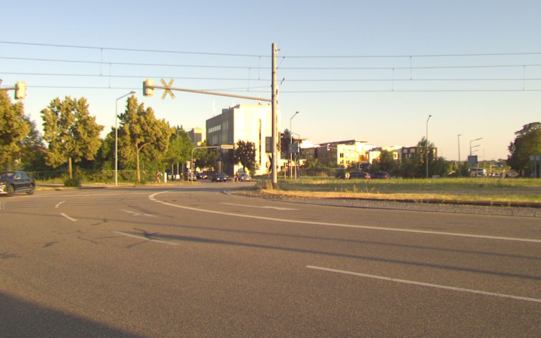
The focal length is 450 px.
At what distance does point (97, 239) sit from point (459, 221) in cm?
908

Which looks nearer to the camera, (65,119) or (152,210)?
(152,210)

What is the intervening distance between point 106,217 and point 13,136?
28.4 metres

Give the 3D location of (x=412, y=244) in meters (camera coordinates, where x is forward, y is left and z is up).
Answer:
(8.67, -2.71, -1.40)

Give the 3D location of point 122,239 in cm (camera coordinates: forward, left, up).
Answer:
(986, 327, -151)

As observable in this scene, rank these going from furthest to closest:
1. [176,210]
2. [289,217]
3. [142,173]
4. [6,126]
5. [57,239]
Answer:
[142,173] > [6,126] > [176,210] > [289,217] > [57,239]

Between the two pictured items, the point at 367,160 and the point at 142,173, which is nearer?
the point at 142,173

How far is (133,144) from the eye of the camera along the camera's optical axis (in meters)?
53.8

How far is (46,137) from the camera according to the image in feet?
142

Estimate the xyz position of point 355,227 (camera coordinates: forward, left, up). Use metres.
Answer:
(11.04, -2.09, -1.39)

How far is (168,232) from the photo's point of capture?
35.0ft

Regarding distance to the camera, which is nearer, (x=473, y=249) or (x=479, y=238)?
(x=473, y=249)

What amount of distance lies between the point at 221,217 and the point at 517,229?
7.92 meters

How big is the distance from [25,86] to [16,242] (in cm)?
1749

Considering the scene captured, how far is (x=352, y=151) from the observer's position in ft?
257

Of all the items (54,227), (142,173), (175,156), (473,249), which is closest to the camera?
(473,249)

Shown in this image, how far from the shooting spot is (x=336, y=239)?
9.33m

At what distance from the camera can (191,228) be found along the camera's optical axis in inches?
446

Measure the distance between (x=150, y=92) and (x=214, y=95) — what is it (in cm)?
365

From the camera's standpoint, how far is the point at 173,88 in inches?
1009

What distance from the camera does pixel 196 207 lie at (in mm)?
17713

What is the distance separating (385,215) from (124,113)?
45481 millimetres

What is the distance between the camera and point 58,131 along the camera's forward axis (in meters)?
46.6
